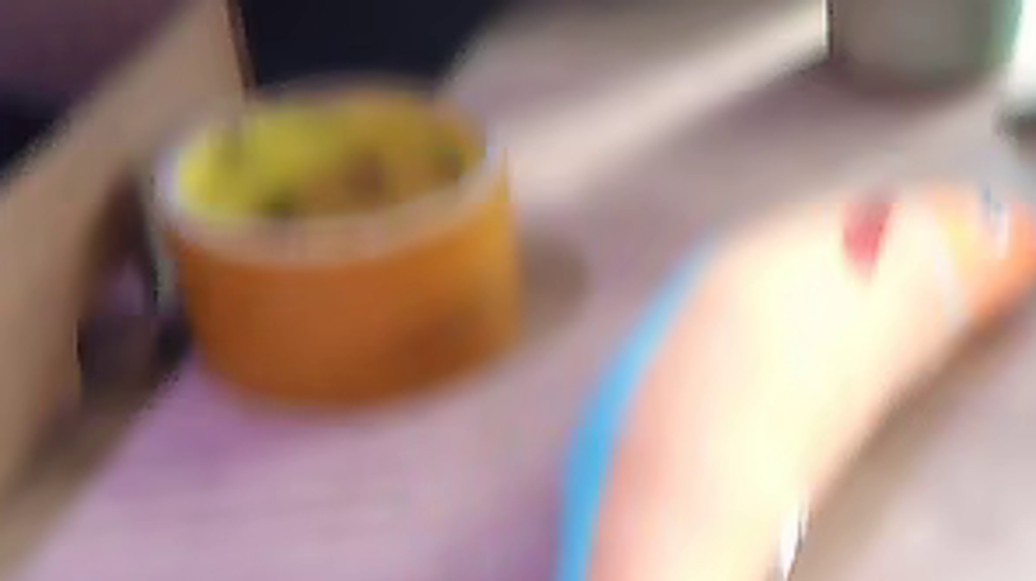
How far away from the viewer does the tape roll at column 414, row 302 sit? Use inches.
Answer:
14.9 inches
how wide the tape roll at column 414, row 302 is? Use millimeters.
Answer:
80 millimeters
